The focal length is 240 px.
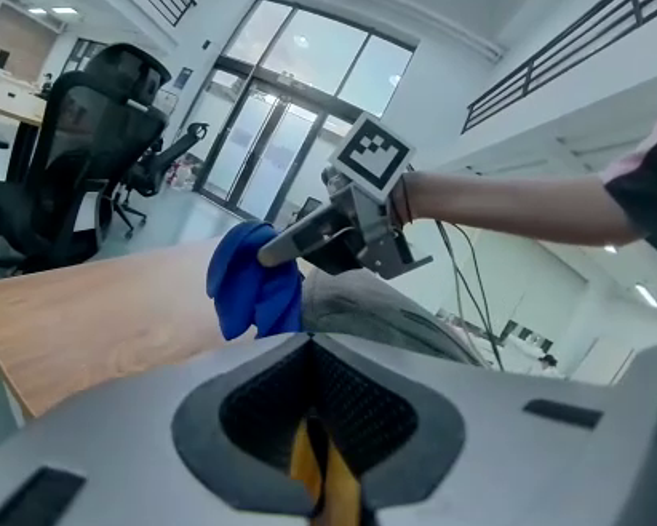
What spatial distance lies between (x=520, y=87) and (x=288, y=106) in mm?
3769

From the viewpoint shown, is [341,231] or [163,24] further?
[163,24]

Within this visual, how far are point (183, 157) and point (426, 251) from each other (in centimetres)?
501.8

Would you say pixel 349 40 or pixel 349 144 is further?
pixel 349 40

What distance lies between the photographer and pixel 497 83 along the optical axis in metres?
2.60

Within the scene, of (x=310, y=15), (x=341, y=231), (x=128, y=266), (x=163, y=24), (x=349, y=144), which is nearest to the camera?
(x=349, y=144)

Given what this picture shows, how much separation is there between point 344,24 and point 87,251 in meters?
5.65

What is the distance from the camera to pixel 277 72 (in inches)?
144.49

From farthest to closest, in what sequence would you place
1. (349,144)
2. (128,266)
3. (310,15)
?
1. (310,15)
2. (128,266)
3. (349,144)

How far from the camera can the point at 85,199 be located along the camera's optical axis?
0.60 meters

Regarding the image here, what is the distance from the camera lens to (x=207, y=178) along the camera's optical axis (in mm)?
4192

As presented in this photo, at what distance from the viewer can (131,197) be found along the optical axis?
7.533 ft

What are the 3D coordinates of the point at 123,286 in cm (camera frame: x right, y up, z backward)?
(-28.1, -4.6, -27.5)

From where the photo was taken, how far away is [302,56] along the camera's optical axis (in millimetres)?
3627

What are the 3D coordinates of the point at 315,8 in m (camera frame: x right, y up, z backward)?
(-0.155, 5.206, -3.317)

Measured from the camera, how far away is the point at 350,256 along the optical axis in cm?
28.0

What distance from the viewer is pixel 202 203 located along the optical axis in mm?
3814

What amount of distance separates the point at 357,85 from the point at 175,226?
3.95 metres

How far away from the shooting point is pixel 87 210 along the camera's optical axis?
2.063 feet

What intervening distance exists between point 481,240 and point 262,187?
13.568ft

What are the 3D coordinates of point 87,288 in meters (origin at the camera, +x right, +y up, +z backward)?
(-0.299, -0.048, -0.226)

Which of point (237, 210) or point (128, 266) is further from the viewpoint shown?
point (237, 210)

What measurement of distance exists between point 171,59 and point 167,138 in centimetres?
177.6
